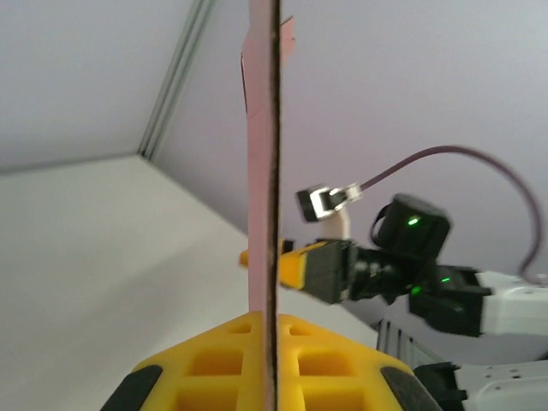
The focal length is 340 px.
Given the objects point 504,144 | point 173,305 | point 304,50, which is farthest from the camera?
point 304,50

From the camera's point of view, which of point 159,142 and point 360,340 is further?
point 159,142

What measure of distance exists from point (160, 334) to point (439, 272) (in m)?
0.36

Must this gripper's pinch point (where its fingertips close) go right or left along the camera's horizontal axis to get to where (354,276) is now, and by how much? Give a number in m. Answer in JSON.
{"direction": "right", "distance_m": 0.078}

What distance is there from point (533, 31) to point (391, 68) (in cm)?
21.8

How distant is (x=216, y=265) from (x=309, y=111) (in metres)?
0.38

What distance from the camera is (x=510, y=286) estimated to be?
35.5 centimetres

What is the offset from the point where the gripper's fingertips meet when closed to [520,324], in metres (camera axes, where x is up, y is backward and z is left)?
(-0.086, -0.245, -0.251)

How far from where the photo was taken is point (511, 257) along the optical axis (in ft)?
2.10

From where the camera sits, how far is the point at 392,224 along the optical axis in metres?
0.36

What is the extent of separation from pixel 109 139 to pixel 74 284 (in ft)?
1.45

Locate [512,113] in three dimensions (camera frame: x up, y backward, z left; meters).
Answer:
(0.160, -0.579, -0.420)

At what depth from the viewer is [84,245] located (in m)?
0.52

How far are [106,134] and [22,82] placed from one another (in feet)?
0.77

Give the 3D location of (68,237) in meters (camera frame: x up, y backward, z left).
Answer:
(-0.050, -0.518, 0.315)

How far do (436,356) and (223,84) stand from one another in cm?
78.9

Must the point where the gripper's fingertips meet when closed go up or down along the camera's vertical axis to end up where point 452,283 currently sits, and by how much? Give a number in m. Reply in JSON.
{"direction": "down", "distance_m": 0.049}

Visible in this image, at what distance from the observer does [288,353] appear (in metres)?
0.07

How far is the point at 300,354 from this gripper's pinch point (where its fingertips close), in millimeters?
24

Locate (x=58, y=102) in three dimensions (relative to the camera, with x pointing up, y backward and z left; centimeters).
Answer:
(19.1, -61.5, 39.4)

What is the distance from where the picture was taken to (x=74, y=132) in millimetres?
691

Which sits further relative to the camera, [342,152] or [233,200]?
[233,200]

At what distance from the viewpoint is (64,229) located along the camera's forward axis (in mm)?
527

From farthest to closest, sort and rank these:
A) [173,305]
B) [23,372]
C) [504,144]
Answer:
[504,144]
[173,305]
[23,372]

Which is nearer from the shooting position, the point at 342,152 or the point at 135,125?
the point at 342,152

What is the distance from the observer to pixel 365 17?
2.075ft

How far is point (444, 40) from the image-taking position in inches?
23.24
